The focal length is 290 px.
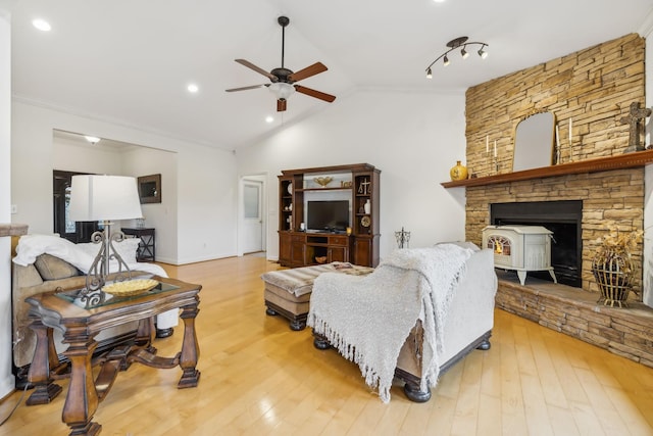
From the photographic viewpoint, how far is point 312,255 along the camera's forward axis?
5727mm

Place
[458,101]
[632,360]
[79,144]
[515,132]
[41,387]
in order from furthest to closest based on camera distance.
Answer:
[79,144] > [458,101] > [515,132] > [632,360] > [41,387]

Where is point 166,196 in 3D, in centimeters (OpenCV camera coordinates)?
(-337, -45, 621)

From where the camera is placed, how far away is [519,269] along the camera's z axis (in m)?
3.18

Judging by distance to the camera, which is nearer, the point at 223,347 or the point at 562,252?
the point at 223,347

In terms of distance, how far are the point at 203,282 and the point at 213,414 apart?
3264 mm

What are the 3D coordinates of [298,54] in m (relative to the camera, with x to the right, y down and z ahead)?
(-0.39, -2.29, 4.12)

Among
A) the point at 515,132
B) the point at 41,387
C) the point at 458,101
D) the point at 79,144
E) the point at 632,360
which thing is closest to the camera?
the point at 41,387

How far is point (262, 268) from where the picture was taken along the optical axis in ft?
18.9

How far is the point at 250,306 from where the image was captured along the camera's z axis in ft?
11.3

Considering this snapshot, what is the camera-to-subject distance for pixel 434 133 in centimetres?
475

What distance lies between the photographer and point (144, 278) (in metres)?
2.13

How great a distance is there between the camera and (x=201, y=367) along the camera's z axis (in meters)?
2.12

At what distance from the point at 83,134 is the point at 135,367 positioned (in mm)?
4218

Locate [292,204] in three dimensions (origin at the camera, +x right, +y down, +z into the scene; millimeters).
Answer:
(-684, -266, 5883)

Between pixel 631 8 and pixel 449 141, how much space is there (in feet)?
7.65

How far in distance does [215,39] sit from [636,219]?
4718mm

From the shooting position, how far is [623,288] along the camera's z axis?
7.93 feet

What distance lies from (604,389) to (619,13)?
116 inches

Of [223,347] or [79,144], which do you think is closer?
[223,347]

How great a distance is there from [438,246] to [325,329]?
104 centimetres

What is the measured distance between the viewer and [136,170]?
271 inches

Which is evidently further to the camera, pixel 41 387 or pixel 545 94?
pixel 545 94
